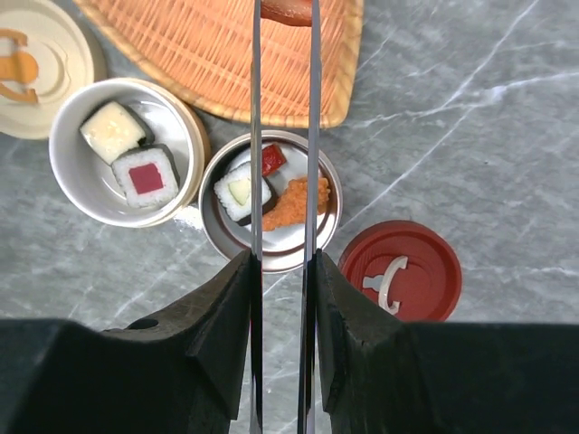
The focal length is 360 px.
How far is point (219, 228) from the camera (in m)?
0.308
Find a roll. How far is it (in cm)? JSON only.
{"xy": [240, 193], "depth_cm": 29.0}
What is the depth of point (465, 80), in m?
0.313
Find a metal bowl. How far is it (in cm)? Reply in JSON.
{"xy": [222, 240], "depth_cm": 30.1}
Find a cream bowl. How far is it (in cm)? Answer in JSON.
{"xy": [67, 176], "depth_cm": 27.2}
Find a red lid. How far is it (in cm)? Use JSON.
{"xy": [399, 272], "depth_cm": 32.7}
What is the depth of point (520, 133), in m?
0.323
